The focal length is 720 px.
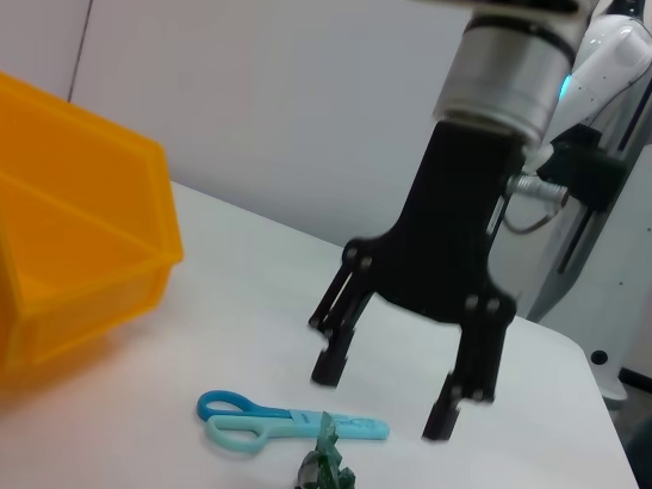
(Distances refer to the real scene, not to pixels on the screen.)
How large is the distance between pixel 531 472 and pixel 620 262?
163.2 cm

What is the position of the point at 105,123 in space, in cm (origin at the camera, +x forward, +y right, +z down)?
(44.5, -13.4, -7.4)

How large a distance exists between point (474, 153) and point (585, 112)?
1623 mm

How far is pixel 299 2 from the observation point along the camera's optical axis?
0.763 meters

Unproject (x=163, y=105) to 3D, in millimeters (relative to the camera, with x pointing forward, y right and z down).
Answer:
(809, -180, -154)

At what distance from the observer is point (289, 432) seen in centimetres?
41.9

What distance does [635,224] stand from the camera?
1.938 m

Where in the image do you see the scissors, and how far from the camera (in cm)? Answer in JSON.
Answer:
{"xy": [289, 419], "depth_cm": 42.6}

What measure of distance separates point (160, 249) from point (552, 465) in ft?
0.985

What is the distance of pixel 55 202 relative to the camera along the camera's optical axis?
461mm

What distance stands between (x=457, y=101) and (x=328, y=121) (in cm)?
46.0

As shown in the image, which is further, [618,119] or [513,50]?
[618,119]

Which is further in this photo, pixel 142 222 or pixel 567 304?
pixel 567 304

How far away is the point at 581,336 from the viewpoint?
2.048 metres

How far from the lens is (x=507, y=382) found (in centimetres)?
60.0

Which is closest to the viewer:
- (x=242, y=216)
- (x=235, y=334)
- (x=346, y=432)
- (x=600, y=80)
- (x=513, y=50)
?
(x=513, y=50)

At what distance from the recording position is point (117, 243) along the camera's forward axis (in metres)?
0.452

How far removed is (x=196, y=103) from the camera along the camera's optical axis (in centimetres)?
80.5
